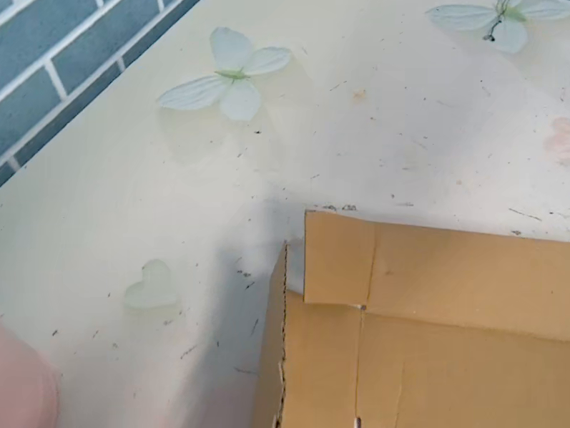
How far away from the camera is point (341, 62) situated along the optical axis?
41.1cm

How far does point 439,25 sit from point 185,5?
0.798ft

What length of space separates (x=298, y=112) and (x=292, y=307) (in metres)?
0.156

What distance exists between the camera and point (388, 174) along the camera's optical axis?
344 mm

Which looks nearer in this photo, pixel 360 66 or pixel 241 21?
pixel 360 66

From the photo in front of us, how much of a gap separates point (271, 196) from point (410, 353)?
0.131 m

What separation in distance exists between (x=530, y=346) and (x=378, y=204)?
116 millimetres

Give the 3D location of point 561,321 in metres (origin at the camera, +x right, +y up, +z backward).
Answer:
(0.151, -0.055, -0.277)

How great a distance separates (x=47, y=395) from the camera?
253 millimetres

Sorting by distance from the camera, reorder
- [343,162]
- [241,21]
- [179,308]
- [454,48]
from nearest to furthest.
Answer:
[179,308] → [343,162] → [454,48] → [241,21]

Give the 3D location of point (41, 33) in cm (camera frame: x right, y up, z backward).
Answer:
(-18.3, 12.6, -34.6)

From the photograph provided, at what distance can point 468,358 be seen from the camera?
270 mm

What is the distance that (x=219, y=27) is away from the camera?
1.470 ft

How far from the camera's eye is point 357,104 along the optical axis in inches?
15.09

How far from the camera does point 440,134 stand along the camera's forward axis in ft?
1.186

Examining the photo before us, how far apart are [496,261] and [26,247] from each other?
30.2cm

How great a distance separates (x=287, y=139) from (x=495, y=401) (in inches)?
8.17

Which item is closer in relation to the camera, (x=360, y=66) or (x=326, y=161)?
(x=326, y=161)

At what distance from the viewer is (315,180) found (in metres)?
0.343

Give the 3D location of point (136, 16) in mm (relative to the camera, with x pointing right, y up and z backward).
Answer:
(-136, 167, -426)

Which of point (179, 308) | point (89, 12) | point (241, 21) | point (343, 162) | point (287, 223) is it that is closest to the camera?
point (179, 308)

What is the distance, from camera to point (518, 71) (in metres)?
0.394

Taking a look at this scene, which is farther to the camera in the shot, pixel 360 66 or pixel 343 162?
pixel 360 66
